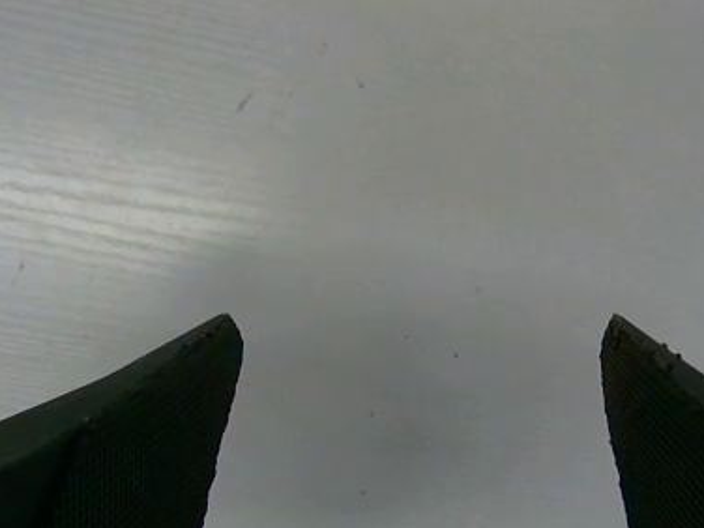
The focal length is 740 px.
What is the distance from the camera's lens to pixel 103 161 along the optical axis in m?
0.298

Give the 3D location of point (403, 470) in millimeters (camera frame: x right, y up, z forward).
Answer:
(23, -89, 320)

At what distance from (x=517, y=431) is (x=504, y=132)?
0.447 feet

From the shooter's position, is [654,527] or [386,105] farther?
[386,105]

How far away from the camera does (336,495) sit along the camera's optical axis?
0.314 m

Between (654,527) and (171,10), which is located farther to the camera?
(171,10)

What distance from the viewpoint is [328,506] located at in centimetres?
31.4

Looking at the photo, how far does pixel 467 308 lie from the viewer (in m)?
0.325

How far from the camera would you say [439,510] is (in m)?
0.322

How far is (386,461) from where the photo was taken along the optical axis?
0.318 m

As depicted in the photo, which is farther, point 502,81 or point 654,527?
point 502,81

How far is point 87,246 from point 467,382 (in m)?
0.166

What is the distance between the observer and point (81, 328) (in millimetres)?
296

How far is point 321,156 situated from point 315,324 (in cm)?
7.1

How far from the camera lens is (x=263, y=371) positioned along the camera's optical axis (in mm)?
309

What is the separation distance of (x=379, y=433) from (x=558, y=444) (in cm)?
8.6

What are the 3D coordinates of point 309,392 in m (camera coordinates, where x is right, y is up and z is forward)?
(-0.017, -0.053, 0.312)

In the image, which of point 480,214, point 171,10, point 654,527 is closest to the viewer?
point 654,527

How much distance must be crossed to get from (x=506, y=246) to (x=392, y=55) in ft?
0.323

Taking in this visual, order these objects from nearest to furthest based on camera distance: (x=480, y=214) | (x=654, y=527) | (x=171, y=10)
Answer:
1. (x=654, y=527)
2. (x=171, y=10)
3. (x=480, y=214)

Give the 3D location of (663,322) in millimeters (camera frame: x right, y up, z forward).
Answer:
(152, -29, 343)

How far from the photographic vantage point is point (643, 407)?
110 mm

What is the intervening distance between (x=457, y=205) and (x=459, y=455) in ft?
0.365
